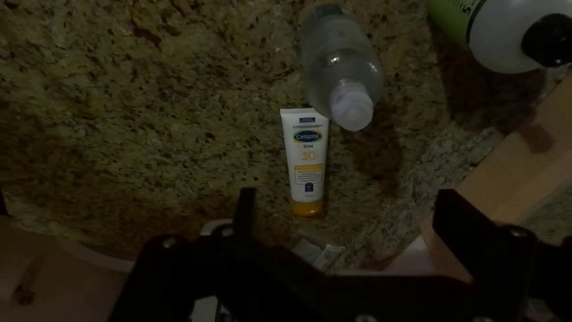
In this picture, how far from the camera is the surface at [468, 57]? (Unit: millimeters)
Approximately 354 millimeters.
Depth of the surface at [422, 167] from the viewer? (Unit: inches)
17.8 inches from the camera.
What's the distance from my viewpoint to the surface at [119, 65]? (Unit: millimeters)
Depth: 361 millimeters.
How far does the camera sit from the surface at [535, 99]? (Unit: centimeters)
It's 35.1 centimeters away.
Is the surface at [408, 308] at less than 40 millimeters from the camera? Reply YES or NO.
NO.
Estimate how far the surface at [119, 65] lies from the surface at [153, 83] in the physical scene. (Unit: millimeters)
roughly 39 millimeters
